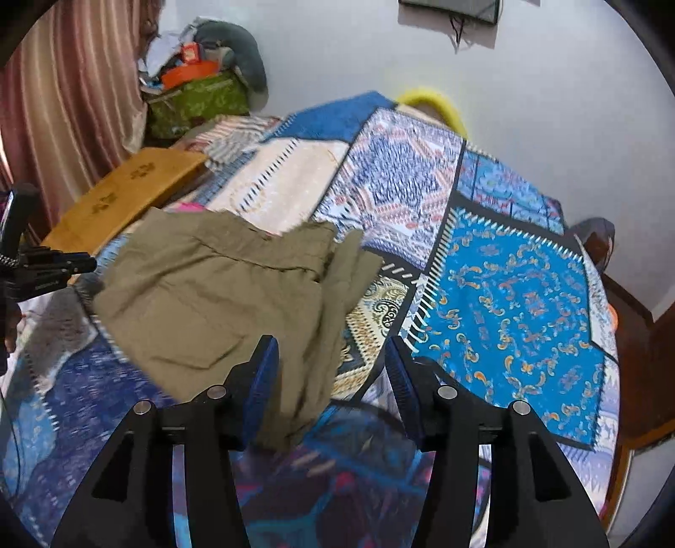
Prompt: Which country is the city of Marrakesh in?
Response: Morocco

Prompt: Not the pixel distance, the real one: how far is pixel (406, 262) from the pants located at (220, 295)? Reply in plain English.
Response: A string stretched from pixel (406, 262) to the pants located at (220, 295) would measure 17.5 centimeters.

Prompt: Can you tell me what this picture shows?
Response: A crumpled olive-brown garment lies on a bed with a colourful patchwork cover, with black gripper fingers in the foreground and a curtain and piled items in the background.

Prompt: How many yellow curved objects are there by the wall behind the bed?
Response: Just one.

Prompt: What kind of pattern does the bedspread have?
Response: It is a patchwork of differently patterned pieces, many of them blue, with stitch-like lines along some of the seams.

